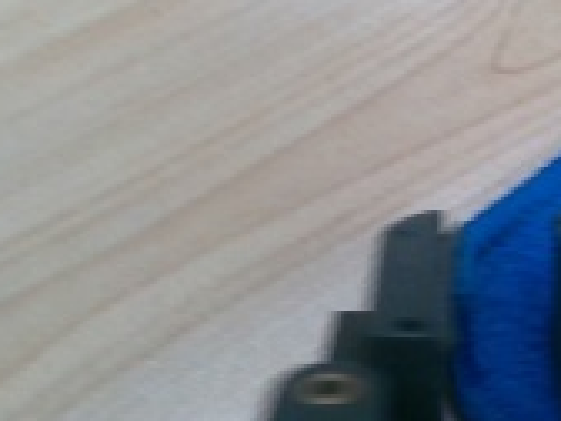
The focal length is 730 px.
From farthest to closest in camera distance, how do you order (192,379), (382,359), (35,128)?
(35,128) > (192,379) > (382,359)

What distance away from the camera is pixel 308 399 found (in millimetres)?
68

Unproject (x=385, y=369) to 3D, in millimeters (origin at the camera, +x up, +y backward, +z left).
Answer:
(-16, -71, -11)

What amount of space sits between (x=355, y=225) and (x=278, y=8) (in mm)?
49

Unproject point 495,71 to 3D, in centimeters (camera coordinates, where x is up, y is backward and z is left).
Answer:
(2.6, -13.1, -4.0)

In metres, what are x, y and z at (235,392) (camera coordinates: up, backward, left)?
(-0.027, -0.110, 0.006)

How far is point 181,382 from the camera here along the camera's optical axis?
112 mm

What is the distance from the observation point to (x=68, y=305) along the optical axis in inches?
4.76

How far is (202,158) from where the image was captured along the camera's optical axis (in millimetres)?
130

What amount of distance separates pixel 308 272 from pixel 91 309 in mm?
34

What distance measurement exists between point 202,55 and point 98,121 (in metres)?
0.022

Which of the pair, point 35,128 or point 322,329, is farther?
point 35,128

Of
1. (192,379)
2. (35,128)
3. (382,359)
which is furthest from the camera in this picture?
(35,128)

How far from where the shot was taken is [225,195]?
12.6 cm

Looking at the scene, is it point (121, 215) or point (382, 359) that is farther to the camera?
point (121, 215)

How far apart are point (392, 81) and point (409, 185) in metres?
0.022

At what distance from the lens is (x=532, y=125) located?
0.408 feet

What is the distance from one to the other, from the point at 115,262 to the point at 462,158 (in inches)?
2.36

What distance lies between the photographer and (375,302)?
0.077m

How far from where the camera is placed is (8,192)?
0.434ft

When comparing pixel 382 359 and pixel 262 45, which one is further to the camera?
pixel 262 45

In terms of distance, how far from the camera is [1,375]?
0.117 meters

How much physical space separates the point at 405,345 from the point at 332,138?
0.209 ft
